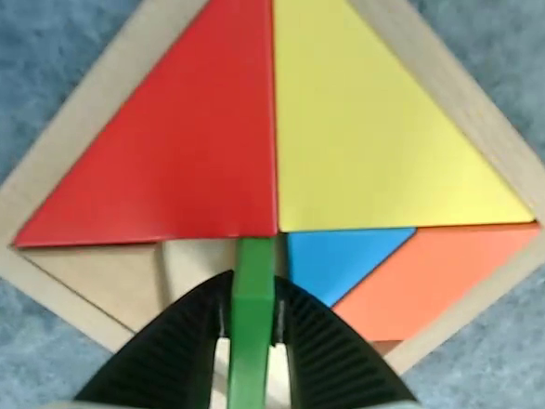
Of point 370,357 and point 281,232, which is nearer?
point 370,357

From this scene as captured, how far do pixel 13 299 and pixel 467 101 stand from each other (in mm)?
137

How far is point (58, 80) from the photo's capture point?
10.5cm

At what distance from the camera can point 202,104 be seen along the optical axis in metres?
0.099

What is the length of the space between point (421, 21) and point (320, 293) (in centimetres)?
7.4

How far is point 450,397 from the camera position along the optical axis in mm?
140

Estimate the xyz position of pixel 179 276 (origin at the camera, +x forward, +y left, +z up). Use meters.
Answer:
(0.122, 0.027, -0.021)

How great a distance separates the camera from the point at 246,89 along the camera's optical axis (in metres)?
0.098

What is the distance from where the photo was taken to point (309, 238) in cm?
11.3

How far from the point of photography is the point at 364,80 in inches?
3.87

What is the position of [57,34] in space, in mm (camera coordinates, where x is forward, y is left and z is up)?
(102, 52, 41)

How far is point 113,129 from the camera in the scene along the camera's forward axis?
0.101m

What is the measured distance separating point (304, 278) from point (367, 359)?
3.3 centimetres

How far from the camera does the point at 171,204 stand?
0.352ft

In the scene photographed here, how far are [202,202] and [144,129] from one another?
0.88 inches

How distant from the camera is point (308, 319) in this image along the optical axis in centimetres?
10.2

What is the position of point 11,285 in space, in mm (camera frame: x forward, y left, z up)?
(124, 76, -24)

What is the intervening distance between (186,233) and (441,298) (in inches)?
2.93

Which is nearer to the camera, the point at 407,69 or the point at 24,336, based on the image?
the point at 407,69

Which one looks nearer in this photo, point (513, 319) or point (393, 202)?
point (393, 202)
